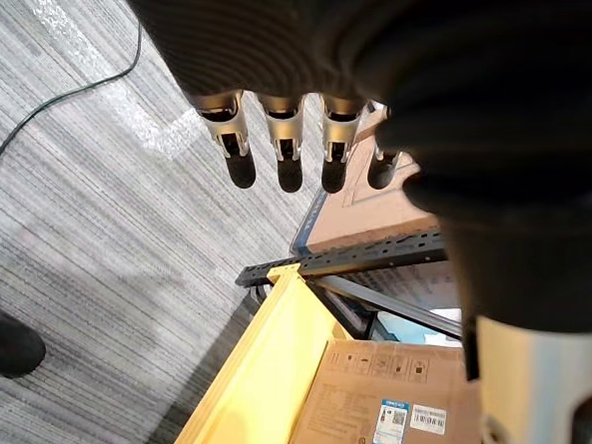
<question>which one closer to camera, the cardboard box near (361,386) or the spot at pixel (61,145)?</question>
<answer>It's the cardboard box near (361,386).</answer>
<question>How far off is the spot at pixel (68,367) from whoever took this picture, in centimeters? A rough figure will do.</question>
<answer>Depth: 48 cm.</answer>
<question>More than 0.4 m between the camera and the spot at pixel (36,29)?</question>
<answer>Yes.</answer>
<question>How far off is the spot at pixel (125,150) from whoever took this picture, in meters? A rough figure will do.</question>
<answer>Roughly 0.62 m.</answer>
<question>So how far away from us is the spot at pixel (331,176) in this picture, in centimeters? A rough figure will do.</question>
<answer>17 cm, roughly.</answer>
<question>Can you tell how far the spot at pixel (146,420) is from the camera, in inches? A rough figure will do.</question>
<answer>Roughly 21 in from the viewpoint.</answer>
